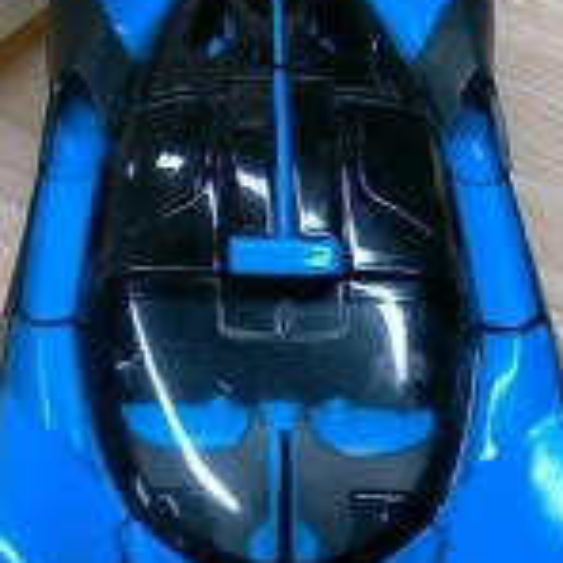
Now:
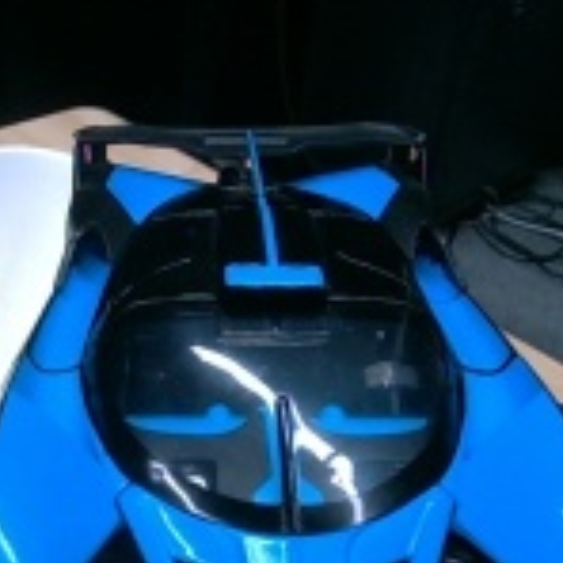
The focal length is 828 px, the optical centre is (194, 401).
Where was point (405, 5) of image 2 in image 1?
out of view
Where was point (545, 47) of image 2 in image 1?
out of view
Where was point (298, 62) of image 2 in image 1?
out of view
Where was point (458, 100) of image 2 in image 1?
out of view
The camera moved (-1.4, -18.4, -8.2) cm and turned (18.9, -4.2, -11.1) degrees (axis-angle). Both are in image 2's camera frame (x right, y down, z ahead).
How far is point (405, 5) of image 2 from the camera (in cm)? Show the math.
Match in image 1: out of view, so can't triangulate
Depth by eye ≈ 149.5 cm
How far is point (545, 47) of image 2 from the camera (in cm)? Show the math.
Match in image 1: out of view, so can't triangulate
Depth by eye ≈ 173.2 cm
